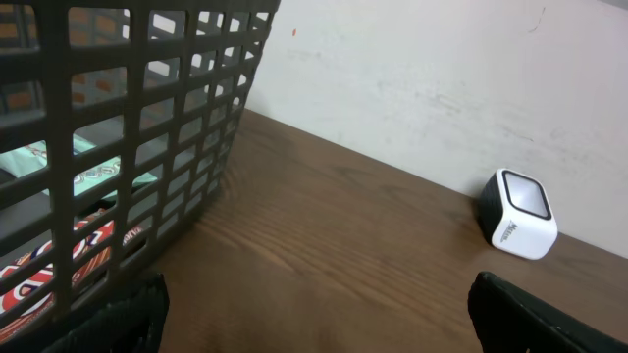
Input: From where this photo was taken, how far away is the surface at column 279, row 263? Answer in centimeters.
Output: approx. 32.8 cm
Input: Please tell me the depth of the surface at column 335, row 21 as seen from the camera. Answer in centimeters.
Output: approx. 53.6 cm
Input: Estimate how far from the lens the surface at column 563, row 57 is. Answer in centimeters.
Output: approx. 47.9 cm
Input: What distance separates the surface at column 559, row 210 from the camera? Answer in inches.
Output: approx. 23.1 in
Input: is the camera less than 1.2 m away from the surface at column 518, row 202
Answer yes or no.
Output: yes
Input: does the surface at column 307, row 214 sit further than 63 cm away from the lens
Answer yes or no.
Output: no
